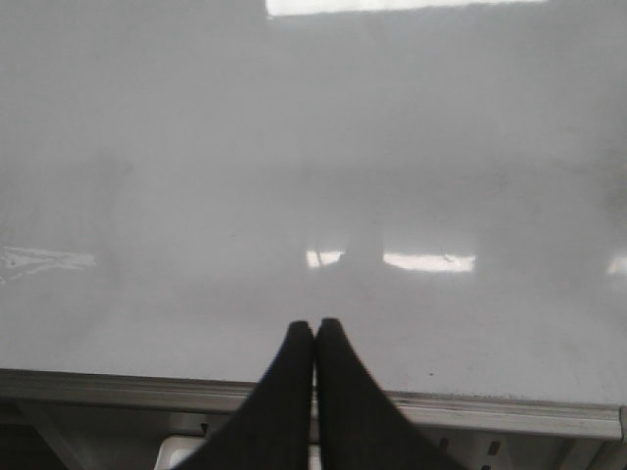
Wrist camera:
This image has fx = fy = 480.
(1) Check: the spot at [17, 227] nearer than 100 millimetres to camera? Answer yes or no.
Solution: No
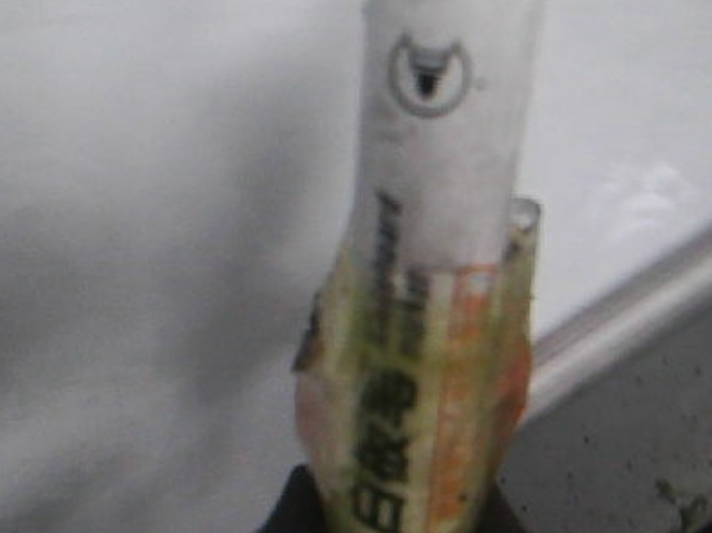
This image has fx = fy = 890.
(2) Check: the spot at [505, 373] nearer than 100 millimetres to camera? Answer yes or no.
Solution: Yes
